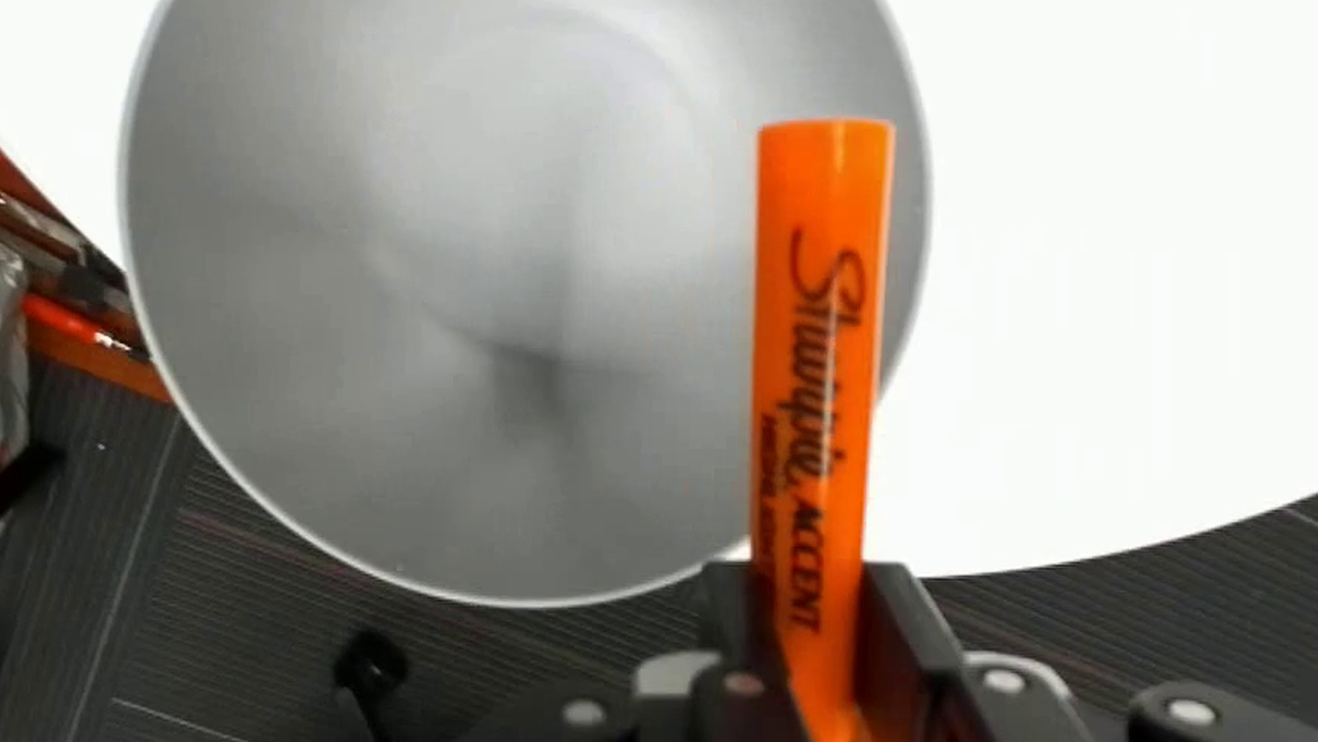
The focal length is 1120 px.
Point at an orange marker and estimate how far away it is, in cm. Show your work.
Pixel: (826, 156)
Opposite edges: (752, 440), (868, 443)
Apparent size = sqrt((868 - 752)^2 + (443 - 440)^2) = 116 px
Actual size ≈ 1.5 cm
Depth = focal length * actual size / apparent size = 1120 * 1.5 / 116 = 14.5 cm
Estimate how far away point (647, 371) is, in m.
0.303
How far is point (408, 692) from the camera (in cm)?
130.7
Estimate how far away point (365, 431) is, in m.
0.275
